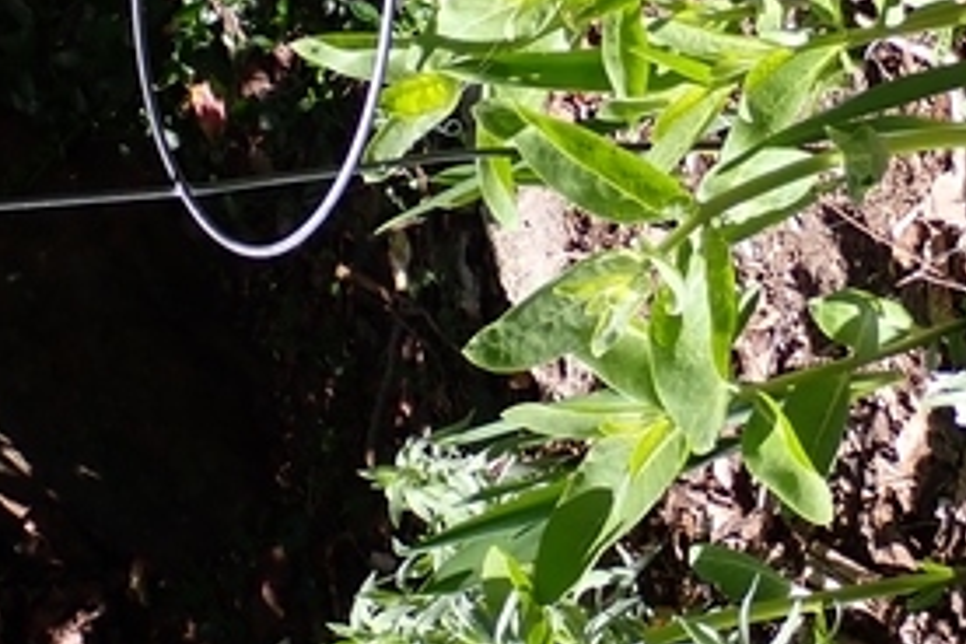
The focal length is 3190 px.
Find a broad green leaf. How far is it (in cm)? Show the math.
Location: (694, 341)
Edges: (691, 453), (705, 229)
Size in pixels = √((705 - 691)² + (453 - 229)²) = 224 px
True size ≈ 7.9 cm
Depth = focal length × true size / size in pixels = 3190 × 7.9 / 224 = 112.5 cm
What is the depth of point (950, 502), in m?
1.40
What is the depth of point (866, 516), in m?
1.44
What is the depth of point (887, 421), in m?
1.42
